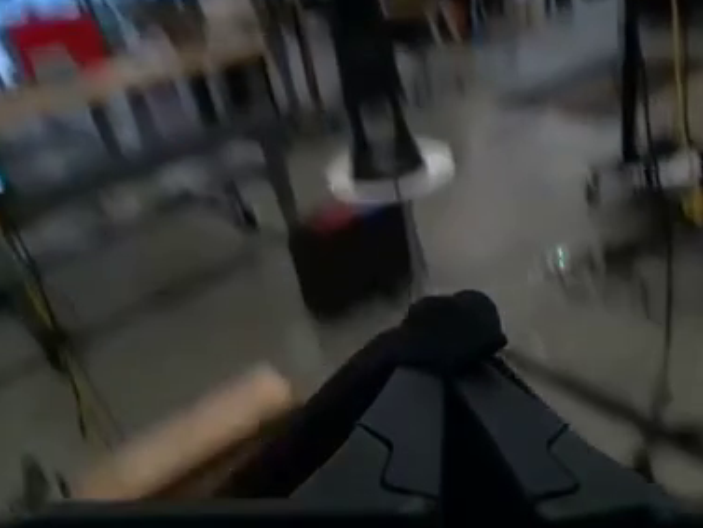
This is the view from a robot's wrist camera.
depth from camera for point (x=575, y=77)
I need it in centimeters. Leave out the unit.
424.3
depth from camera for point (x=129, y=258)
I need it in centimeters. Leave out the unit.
312.6
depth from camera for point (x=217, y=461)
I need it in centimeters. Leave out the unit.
75.7
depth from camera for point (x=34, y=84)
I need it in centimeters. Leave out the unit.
208.3
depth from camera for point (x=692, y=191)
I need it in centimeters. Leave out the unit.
229.6
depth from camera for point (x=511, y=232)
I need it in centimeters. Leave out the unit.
273.8
